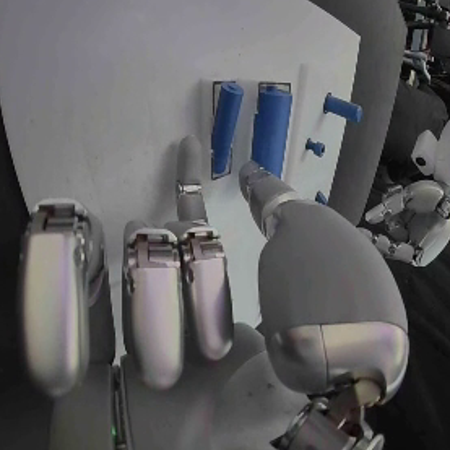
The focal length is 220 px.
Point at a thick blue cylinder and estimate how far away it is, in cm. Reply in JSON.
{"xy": [273, 111], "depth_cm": 14.7}
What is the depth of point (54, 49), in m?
0.073
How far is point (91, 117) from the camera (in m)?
0.098
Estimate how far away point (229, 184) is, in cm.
18.3
